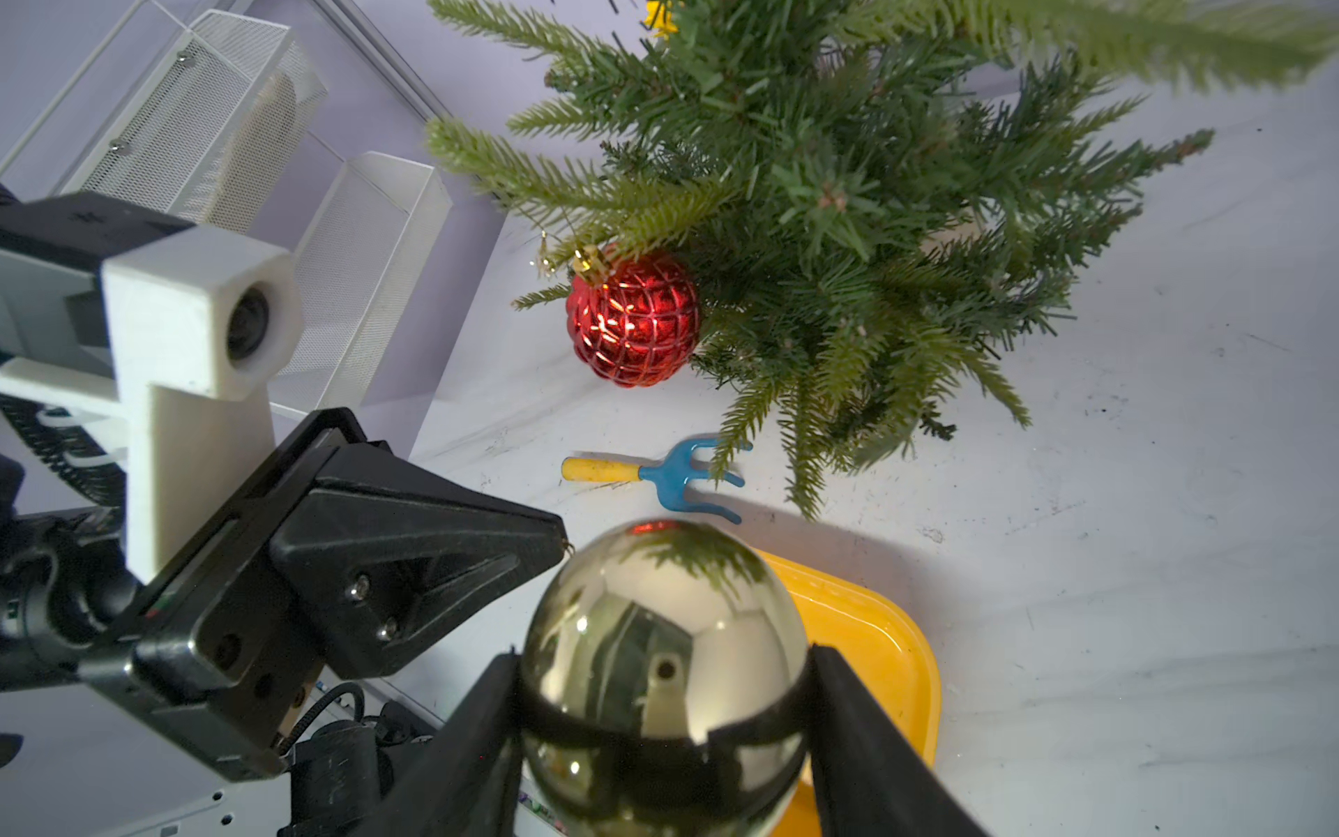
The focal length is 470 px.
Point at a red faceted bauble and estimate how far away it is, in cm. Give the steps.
Position in the image: (630, 315)
Edge pixels: (574, 345), (697, 302)
Size in the image = √((697 − 574)² + (345 − 302)²) = 130 px
Real size ≈ 5.3 cm
Depth = focal length × real size ÷ size in the image = 470 × 5.3 ÷ 130 = 19.2 cm
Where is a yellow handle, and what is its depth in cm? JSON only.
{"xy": [579, 469], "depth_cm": 53.3}
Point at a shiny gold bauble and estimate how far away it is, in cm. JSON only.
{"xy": [667, 646], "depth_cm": 7.9}
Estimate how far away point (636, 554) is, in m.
0.09
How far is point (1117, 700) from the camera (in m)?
0.29
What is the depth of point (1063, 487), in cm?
34.3
